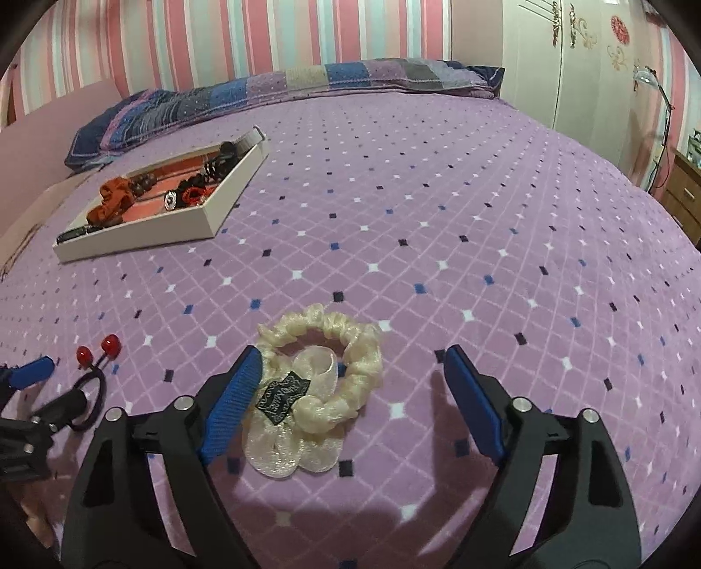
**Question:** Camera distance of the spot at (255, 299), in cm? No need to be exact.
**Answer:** 17 cm

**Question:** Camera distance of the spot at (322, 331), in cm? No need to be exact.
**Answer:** 13 cm

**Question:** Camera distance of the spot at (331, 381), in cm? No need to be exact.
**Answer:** 11 cm

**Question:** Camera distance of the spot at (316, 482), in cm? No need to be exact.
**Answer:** 9 cm

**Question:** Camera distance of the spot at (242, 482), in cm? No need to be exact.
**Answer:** 9 cm

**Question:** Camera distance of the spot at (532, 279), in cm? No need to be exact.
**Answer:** 17 cm

